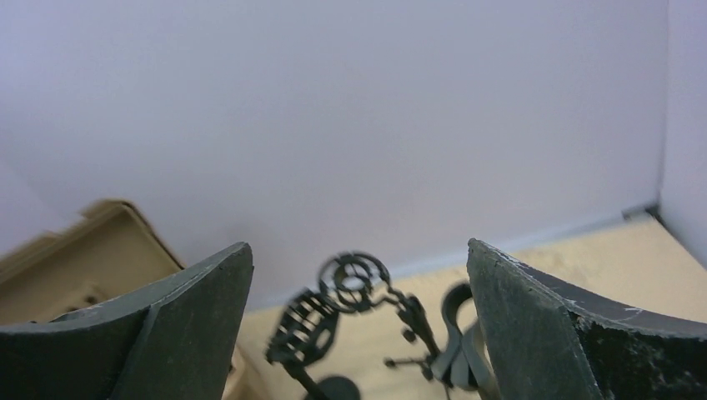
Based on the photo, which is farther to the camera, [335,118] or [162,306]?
[335,118]

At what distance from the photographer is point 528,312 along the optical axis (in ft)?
0.296

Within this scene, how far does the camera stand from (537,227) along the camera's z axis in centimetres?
71.6

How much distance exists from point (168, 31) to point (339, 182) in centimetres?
37.5

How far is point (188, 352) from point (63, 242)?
25.52 inches

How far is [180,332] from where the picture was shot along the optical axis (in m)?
0.085

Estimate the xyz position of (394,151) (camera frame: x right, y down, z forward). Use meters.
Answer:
(0.062, -0.097, 0.653)

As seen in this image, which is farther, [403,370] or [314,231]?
[314,231]

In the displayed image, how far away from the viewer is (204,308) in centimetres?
9.6

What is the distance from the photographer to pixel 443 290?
70.5 centimetres

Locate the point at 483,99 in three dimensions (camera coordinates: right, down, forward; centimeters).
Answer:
(20.0, -17.1, 58.7)

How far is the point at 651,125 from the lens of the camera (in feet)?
1.919

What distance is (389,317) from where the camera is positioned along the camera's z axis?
0.704 metres

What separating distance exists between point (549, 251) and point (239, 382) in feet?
1.886

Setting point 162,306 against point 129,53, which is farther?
point 129,53

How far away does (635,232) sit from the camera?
630mm

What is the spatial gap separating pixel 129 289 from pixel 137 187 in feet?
0.729
